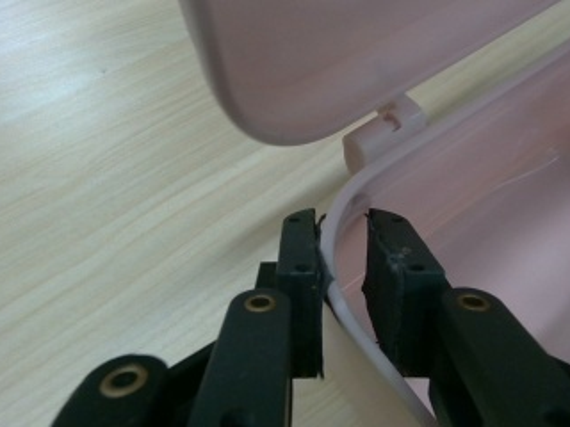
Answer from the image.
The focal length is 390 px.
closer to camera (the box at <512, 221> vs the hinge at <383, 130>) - the hinge
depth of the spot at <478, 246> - 21 cm
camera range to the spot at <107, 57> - 27 cm
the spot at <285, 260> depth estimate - 8 cm
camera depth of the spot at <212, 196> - 23 cm
